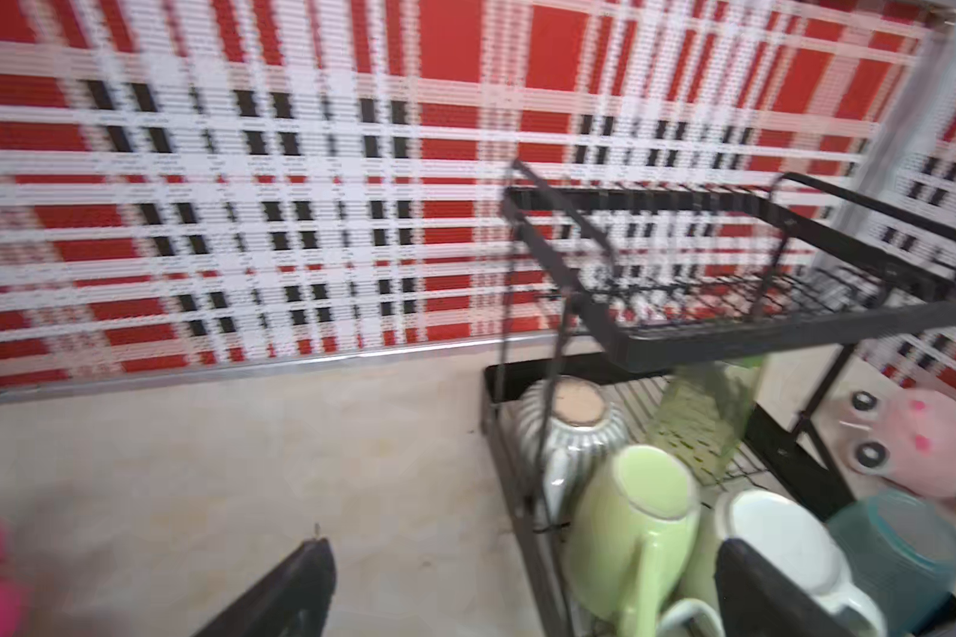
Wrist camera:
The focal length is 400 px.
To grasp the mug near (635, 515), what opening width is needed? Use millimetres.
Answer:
Somewhere near 74 millimetres.
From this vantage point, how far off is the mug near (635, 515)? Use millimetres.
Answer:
I'd estimate 249 millimetres.
